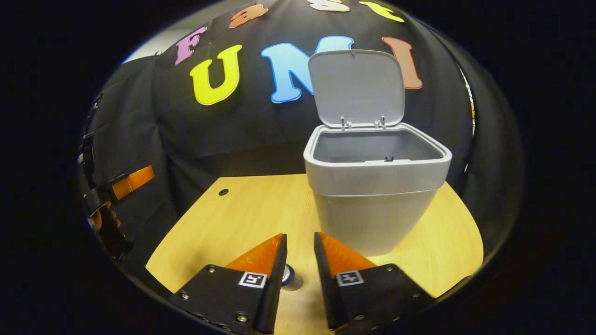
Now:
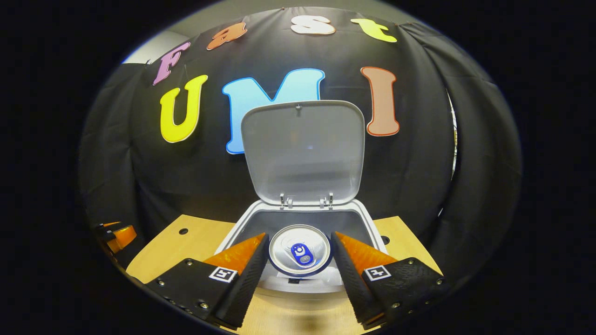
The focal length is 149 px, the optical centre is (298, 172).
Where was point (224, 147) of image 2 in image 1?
[268, 99]
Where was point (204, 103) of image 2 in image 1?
[242, 66]
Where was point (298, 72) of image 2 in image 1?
[329, 38]
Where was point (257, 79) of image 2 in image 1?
[294, 44]
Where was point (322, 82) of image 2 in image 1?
[352, 46]
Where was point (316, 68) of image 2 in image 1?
[344, 35]
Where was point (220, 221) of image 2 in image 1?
[263, 175]
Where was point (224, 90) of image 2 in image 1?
[263, 53]
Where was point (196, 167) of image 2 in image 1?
[238, 124]
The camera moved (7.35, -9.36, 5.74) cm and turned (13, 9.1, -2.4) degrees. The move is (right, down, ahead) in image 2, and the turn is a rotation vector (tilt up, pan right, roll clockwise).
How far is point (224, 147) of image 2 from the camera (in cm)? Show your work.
Match in image 1: (268, 99)
Lens distortion: too large to triangulate
Depth by eye ≈ 46.2 cm
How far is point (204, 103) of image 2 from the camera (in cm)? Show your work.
Match in image 1: (242, 66)
Lens distortion: too large to triangulate
Depth by eye ≈ 40.9 cm
